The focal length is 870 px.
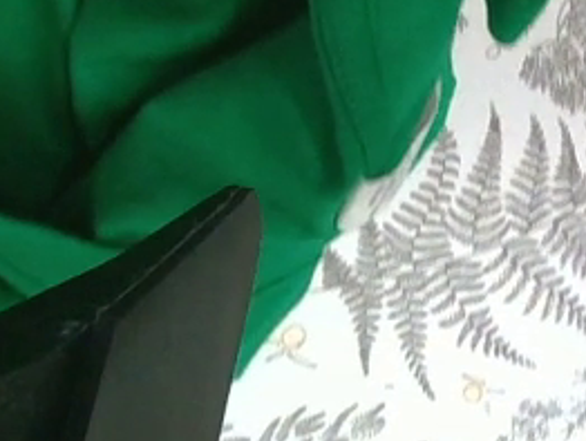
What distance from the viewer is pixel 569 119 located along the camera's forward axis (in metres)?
0.339

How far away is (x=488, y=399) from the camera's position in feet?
1.102

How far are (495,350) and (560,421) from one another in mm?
42

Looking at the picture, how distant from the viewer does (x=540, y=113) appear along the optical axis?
0.336m

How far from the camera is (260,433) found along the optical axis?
1.035ft

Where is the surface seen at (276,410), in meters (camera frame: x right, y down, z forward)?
(-0.005, 0.065, 0.316)

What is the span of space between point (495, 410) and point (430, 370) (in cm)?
3.2

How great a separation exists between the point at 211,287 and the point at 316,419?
0.198 meters

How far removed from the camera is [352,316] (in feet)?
1.055

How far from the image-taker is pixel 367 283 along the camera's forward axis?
322mm

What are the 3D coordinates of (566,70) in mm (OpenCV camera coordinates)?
(110, -60, 337)

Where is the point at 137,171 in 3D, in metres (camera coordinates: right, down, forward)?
(-0.035, -0.012, 0.211)

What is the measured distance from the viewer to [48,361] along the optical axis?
0.278 feet

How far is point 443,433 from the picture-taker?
33.2 cm

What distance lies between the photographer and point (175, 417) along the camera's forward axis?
11.8cm
